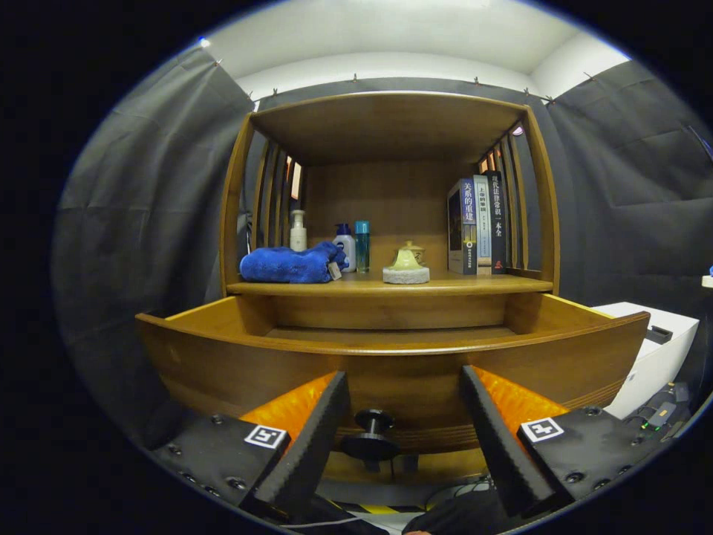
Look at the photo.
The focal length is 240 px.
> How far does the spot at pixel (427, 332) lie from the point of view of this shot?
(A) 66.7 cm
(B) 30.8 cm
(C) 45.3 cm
(C)
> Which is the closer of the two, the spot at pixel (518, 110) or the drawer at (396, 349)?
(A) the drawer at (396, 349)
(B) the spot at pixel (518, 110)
(A)
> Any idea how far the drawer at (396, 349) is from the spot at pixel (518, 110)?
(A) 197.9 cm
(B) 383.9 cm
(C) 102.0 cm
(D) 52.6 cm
(D)
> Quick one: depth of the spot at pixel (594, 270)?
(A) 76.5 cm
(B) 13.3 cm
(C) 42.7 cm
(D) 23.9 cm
(A)
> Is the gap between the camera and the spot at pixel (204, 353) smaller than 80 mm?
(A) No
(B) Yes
(A)
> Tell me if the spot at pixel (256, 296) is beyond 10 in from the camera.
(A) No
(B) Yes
(B)
